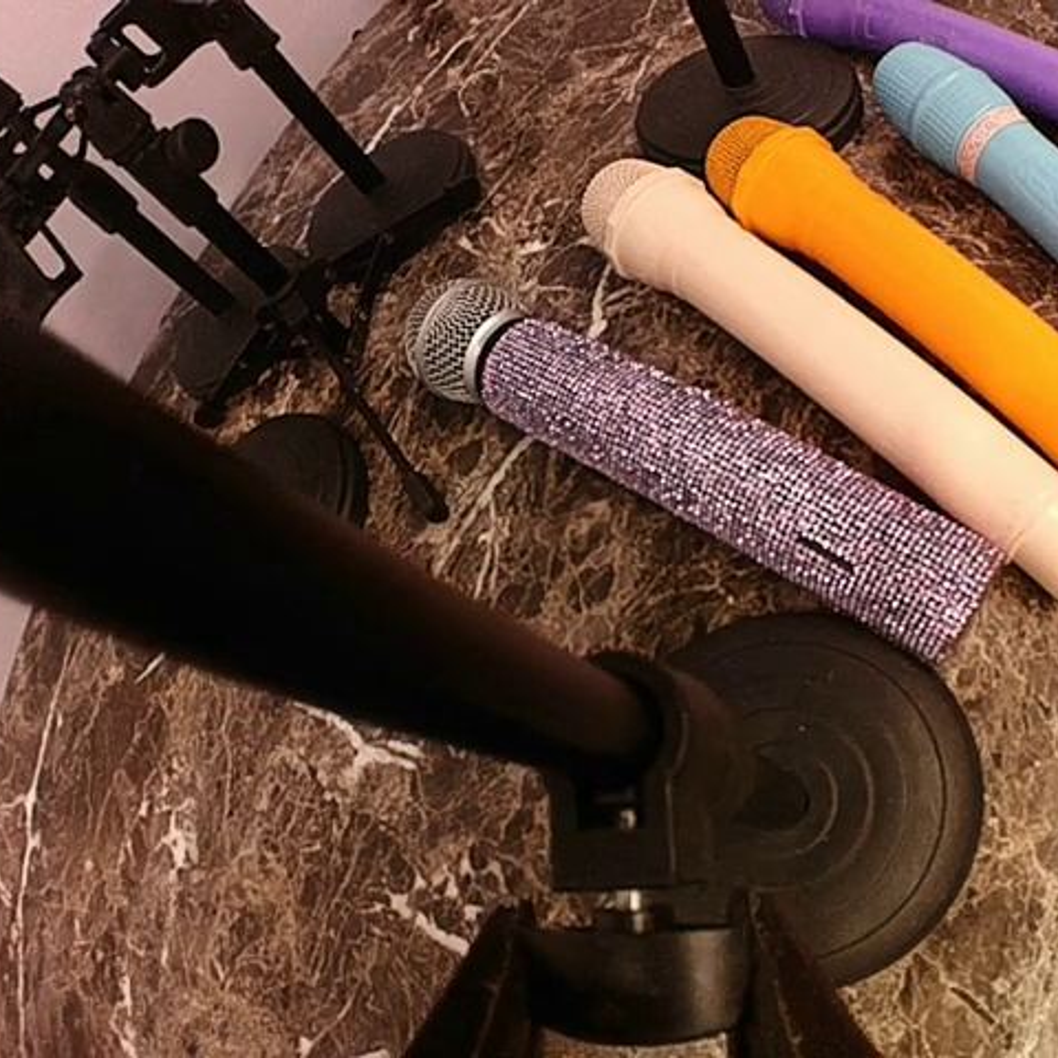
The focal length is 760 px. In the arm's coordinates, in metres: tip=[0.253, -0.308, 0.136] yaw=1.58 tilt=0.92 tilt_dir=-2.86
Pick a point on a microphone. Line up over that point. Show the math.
Microphone: at (873, 552)
Going straight down, the gripper lands at: (636, 932)
Gap right in the image ≈ 0.038 m
Gap up in the image ≈ 0.088 m
Image right, in the arm's axes = (cos(yaw), sin(yaw)) = (cos(1.58), sin(1.58)) = (-0.009, 1.000)
Image up, in the arm's axes = (-sin(yaw), cos(yaw)) = (-1.000, -0.009)
Move = gap right · image right + gap up · image up = 0.038 · (-0.009, 1.000) + 0.088 · (-1.000, -0.009) = (-0.088, 0.037) m
Target = tip + move = (0.253, -0.308) + (-0.088, 0.037) = (0.165, -0.271) m
Distance to move = √((-0.088)² + 0.037²) = 0.095 m
Already lined up (within 0.02 m)? 0.095 ≥ 0.02, so no
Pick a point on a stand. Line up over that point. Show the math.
Stand: at (792, 78)
Going straight down, the gripper lands at: (636, 932)
Gap right in the image ≈ 0.051 m
Gap up in the image ≈ 0.331 m
Image right, in the arm's axes = (cos(yaw), sin(yaw)) = (cos(1.58), sin(1.58)) = (-0.009, 1.000)
Image up, in the arm's axes = (-sin(yaw), cos(yaw)) = (-1.000, -0.009)
Move = gap right · image right + gap up · image up = 0.051 · (-0.009, 1.000) + 0.331 · (-1.000, -0.009) = (-0.331, 0.048) m
Target = tip + move = (0.253, -0.308) + (-0.331, 0.048) = (-0.078, -0.260) m
Distance to move = √((-0.331)² + 0.048²) = 0.334 m
Already lined up (within 0.02 m)? 0.334 ≥ 0.02, so no
